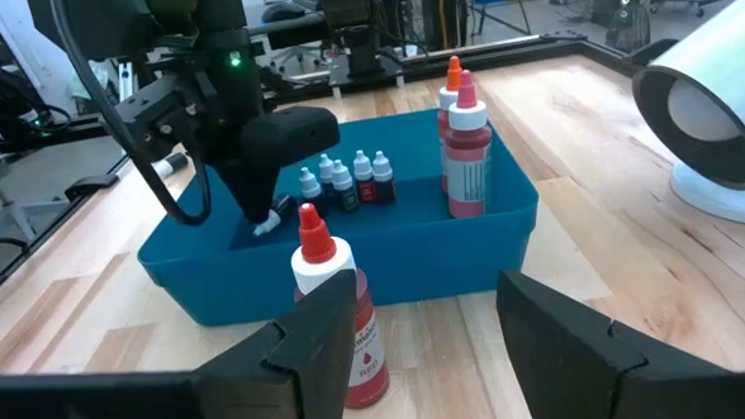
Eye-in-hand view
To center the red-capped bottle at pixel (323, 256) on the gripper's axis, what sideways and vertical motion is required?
Left by 38mm, then down by 23mm
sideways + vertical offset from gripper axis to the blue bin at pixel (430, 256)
Right by 15mm, then down by 58mm
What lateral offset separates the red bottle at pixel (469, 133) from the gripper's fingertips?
Right by 48mm
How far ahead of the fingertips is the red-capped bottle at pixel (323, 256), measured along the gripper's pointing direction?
~62mm
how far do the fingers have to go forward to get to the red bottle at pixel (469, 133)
~206mm
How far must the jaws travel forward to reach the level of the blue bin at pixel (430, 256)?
~132mm
